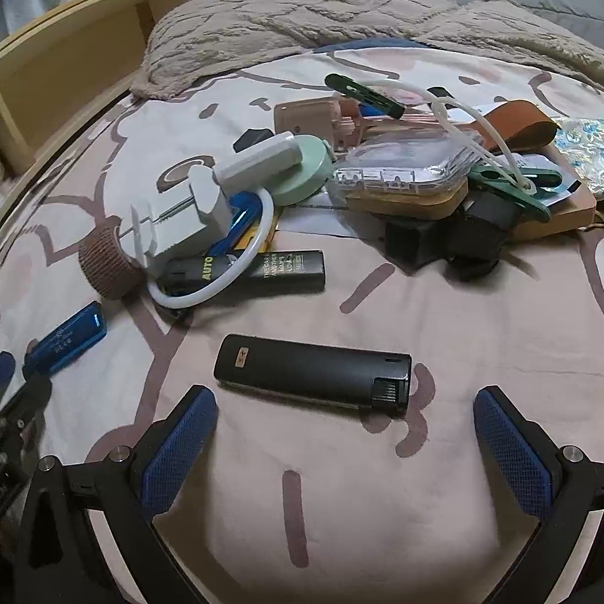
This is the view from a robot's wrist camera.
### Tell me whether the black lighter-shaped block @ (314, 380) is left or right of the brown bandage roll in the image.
right

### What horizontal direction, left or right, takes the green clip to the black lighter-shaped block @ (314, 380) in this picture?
left

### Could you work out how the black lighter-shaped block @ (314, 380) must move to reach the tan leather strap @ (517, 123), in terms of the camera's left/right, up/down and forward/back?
11.3 cm to the right, then 13.4 cm up, then 3.0 cm forward

